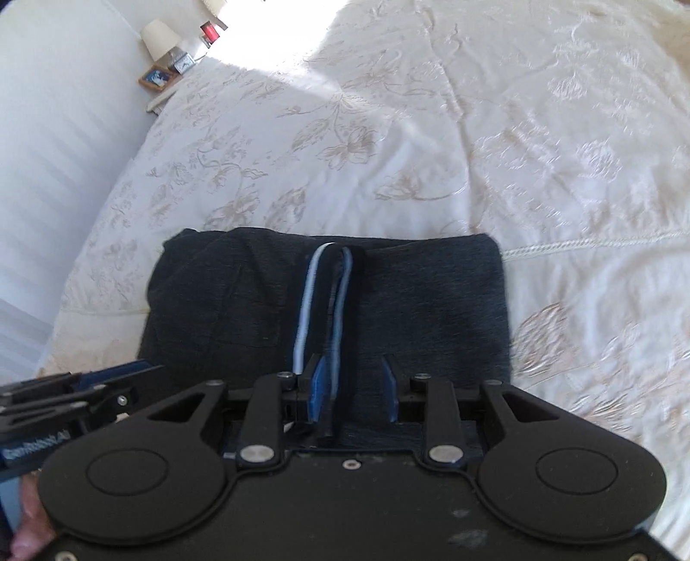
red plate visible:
no
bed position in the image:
(474, 129)
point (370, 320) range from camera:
24.1 cm
